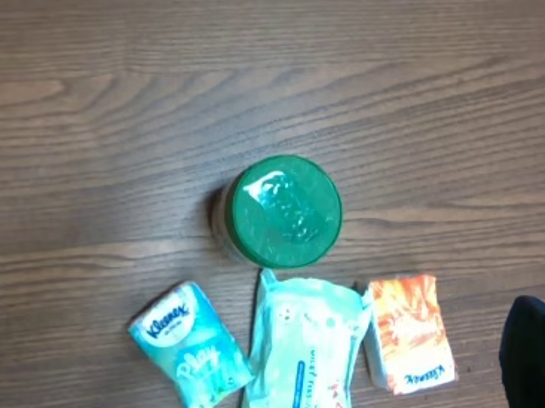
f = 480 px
> If the camera were pointing due north, would the orange pack be east or west of the snack pouch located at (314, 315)?
(A) east
(B) west
A
> Suppose a sheet of paper hides the photo's right half. Would most of the orange pack be hidden?
(A) yes
(B) no
A
